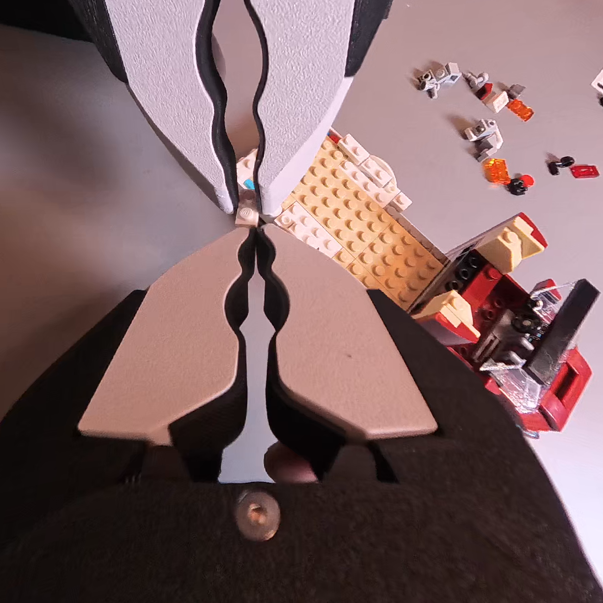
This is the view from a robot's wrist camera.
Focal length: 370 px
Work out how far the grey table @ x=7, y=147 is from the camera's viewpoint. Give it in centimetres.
16.6 cm
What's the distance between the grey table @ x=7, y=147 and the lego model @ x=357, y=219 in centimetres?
18.2 cm
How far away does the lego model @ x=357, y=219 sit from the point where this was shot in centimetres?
18.7 cm
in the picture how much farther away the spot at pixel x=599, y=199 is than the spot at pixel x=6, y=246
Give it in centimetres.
10.2 cm
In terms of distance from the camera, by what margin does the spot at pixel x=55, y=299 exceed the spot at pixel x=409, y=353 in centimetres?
7.6 cm
